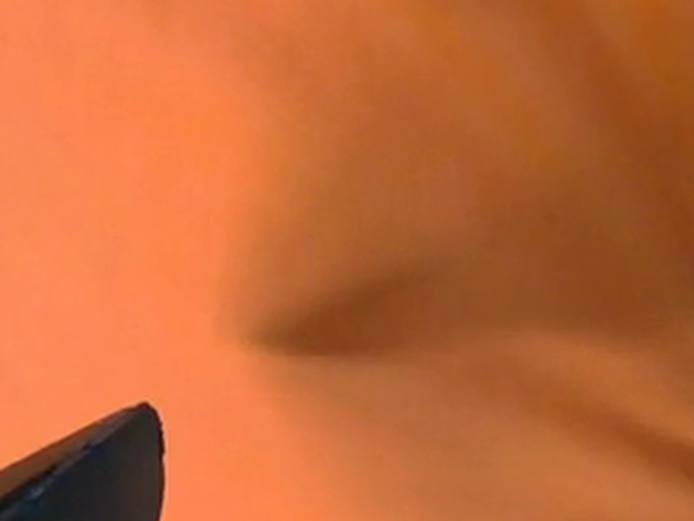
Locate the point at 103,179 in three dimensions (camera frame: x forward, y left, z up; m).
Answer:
(0.167, 0.037, 0.012)

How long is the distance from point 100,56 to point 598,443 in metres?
0.09

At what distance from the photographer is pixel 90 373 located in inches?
7.36

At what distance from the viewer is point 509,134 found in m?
0.14

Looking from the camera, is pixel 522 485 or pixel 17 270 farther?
pixel 17 270

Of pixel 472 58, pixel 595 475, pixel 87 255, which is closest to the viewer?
pixel 472 58

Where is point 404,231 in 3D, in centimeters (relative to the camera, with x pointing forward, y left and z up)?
(14.9, -0.9, 0.4)

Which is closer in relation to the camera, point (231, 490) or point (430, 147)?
point (430, 147)

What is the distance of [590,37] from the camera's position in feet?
0.41

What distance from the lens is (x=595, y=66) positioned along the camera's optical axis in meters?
0.13

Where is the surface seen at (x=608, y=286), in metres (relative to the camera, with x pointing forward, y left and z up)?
(0.140, -0.036, -0.004)

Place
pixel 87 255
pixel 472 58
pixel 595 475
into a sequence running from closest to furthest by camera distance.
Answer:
pixel 472 58, pixel 595 475, pixel 87 255

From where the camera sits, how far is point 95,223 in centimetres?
17.1

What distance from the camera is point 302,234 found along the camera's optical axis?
0.514 feet

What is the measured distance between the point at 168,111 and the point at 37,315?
51 millimetres

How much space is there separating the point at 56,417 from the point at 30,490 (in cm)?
8.5

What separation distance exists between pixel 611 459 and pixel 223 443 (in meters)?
0.07

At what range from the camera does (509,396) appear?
155 mm

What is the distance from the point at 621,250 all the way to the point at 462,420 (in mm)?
40

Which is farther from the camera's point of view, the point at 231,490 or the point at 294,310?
the point at 231,490

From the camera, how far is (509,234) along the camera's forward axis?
0.467 ft

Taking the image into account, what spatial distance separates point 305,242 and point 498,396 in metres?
0.04

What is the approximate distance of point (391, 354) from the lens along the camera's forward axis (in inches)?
6.28
